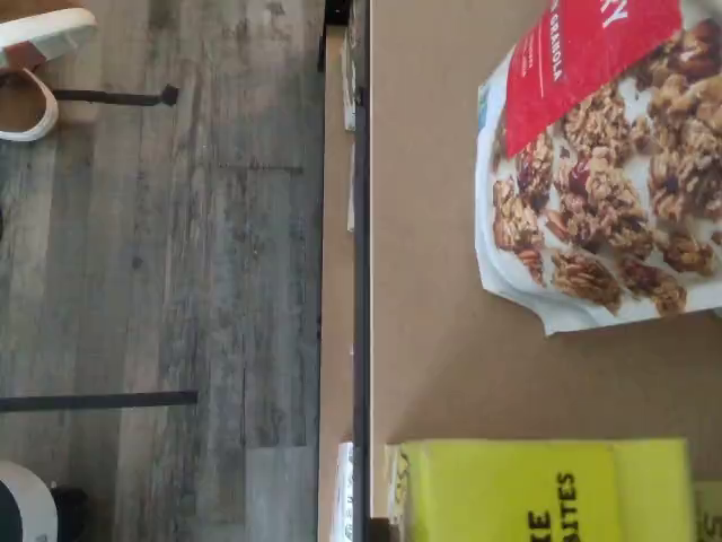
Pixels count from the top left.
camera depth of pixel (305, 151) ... 108.9 centimeters
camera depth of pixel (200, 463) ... 95.4 centimeters
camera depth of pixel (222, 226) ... 104.3 centimeters
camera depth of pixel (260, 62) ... 112.0 centimeters
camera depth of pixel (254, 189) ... 106.4 centimeters
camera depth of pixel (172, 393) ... 97.3 centimeters
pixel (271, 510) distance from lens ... 94.9 centimeters
